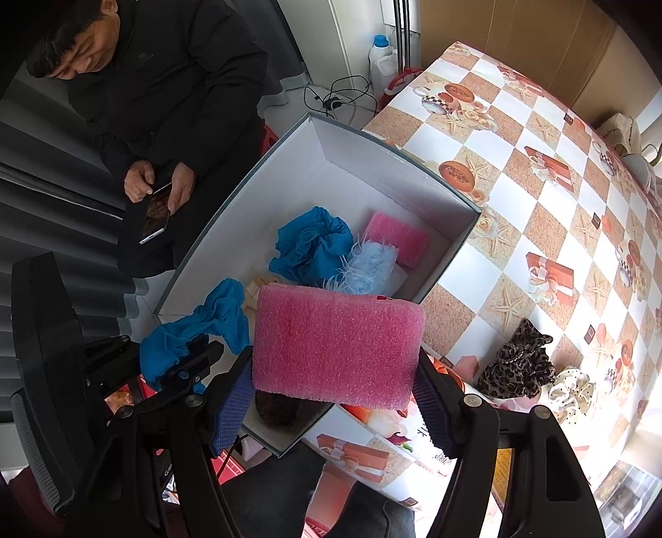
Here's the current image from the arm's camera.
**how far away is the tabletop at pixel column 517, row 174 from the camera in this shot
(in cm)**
26.6

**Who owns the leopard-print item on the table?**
The photo can't tell me that.

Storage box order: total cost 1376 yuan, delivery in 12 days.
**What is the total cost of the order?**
1376 yuan.

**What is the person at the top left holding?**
The person is holding a phone.

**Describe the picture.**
A gripper holds a pink spongy block over an open box with blue items inside, next to a table with a checked, starfish-patterned cover, while a person in black sits nearby.

